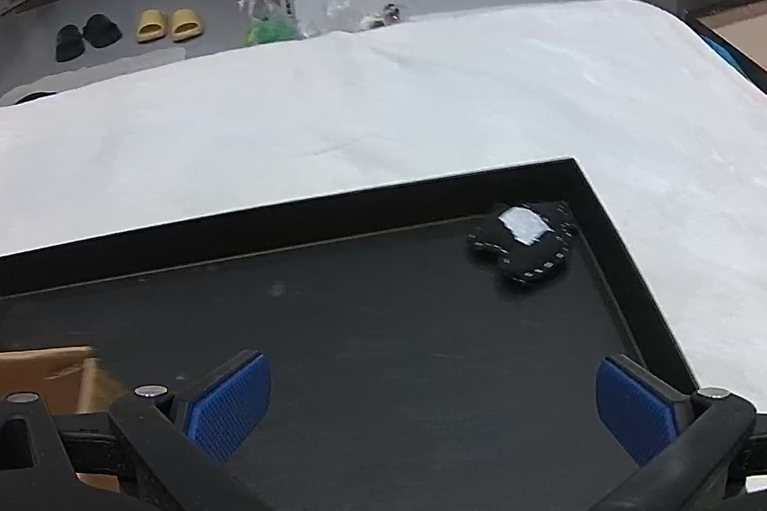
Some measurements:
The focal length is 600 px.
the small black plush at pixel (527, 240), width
~5.4 cm

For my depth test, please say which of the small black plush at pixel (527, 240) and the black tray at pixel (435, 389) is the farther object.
the small black plush

